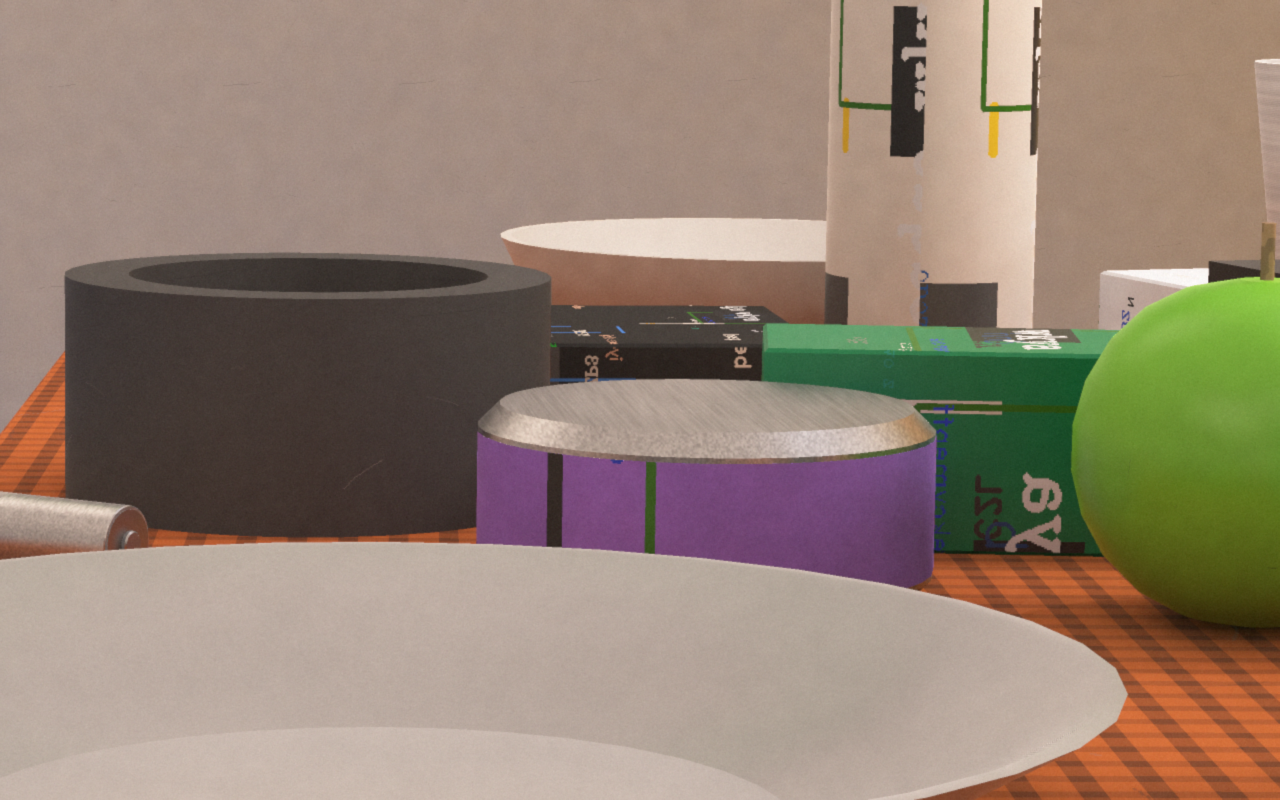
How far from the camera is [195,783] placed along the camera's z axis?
533 millimetres

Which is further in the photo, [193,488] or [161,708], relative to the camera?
[193,488]

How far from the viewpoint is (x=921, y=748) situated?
52.6cm

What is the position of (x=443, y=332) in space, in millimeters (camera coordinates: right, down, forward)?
(-40, -14, 771)

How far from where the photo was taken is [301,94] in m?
3.552

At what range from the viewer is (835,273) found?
96.8 centimetres

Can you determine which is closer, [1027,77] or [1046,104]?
[1027,77]

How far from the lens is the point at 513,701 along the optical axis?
0.577 meters

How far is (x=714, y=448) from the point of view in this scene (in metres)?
0.669

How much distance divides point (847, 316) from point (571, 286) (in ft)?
0.335

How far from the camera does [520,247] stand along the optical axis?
104.9 cm

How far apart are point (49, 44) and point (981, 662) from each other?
295.7 centimetres

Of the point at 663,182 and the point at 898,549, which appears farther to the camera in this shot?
the point at 663,182

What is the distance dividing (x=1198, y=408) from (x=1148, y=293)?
0.306m

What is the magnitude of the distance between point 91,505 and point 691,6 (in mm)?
3071

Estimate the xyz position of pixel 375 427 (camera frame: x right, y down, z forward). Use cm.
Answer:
(-5.3, 0.6, 76.7)

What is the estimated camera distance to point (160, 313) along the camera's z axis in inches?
30.23
